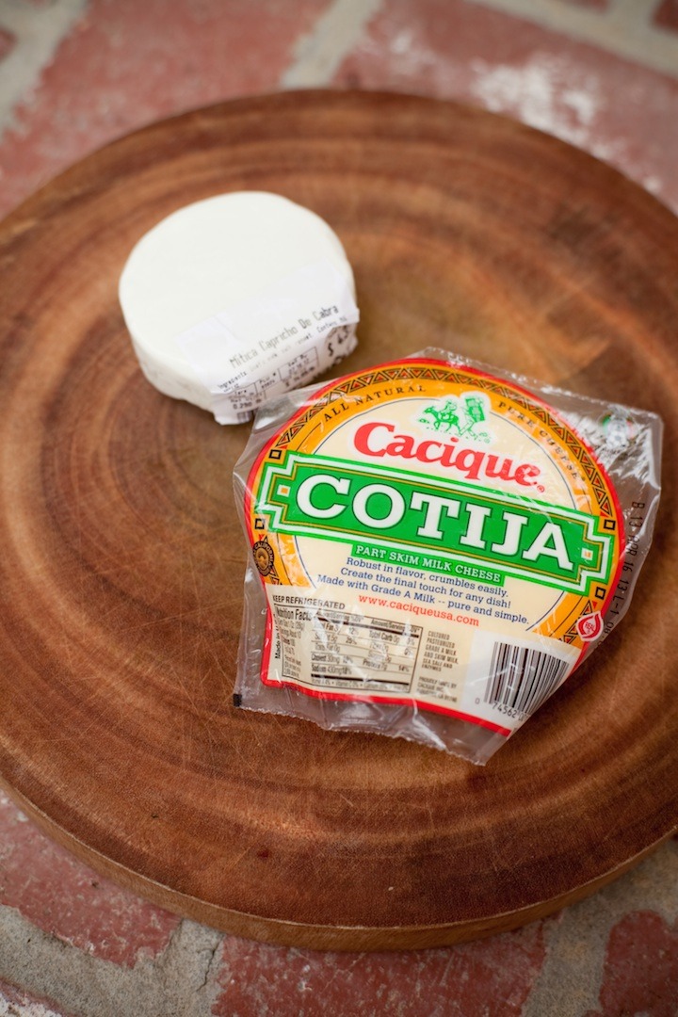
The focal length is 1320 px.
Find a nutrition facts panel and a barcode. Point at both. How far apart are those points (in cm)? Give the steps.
Nutrition facts panel: pixel (347, 650), depth: about 38.9 cm
Barcode: pixel (523, 677), depth: about 38.8 cm
Offset across the image: about 5.2 cm
Depth offset = 38.9 - 38.8 = 0.1 cm
Straight-line distance = sqrt(offset across the image^2 + depth offset^2) = sqrt(5.2^2 + 0.1^2) = 5.2 cm
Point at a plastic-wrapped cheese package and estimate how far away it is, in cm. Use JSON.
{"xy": [436, 548], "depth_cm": 39.4}
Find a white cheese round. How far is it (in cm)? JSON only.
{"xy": [215, 275], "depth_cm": 43.4}
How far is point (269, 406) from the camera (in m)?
0.427
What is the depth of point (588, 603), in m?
0.395
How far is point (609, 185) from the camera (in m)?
0.479
